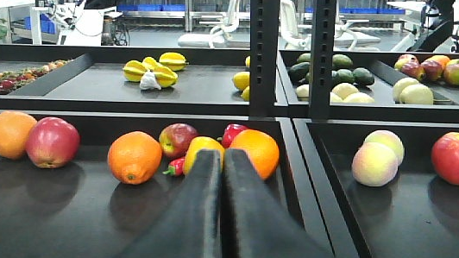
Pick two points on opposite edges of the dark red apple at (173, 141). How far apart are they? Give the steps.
True size ≈ 7.4 cm
Opposite edges: (164, 155), (186, 123)
Apparent size = sqrt((186 - 164)^2 + (155 - 123)^2) = 39 px
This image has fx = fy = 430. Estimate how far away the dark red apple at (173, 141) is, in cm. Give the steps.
Depth = focal length * true size / apparent size = 430 * 7.4 / 39 = 81.6 cm
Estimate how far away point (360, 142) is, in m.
0.876
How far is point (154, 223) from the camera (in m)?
0.079
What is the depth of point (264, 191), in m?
0.094
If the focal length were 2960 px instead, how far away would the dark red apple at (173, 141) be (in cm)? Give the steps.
Depth = focal length * true size / apparent size = 2960 * 7.4 / 39 = 561.6 cm
